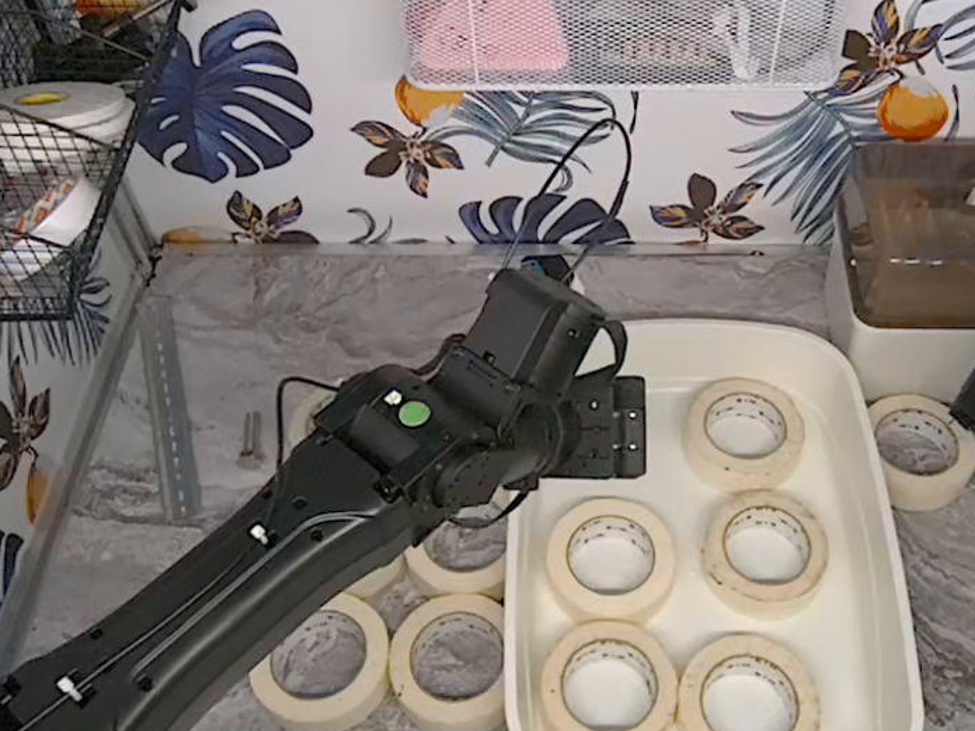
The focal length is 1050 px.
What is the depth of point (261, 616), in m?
0.467
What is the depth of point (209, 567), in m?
0.467
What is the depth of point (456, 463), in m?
0.519
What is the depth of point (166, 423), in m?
1.080
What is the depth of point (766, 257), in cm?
123.8
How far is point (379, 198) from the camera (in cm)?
121.2
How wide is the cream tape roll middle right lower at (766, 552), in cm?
12.0
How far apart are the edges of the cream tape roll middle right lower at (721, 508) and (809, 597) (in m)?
0.111
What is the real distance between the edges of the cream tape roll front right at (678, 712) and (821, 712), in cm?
11.8
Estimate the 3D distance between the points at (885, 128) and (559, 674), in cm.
66.9
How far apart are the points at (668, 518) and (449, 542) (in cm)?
21.0
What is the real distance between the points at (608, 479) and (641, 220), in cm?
60.4
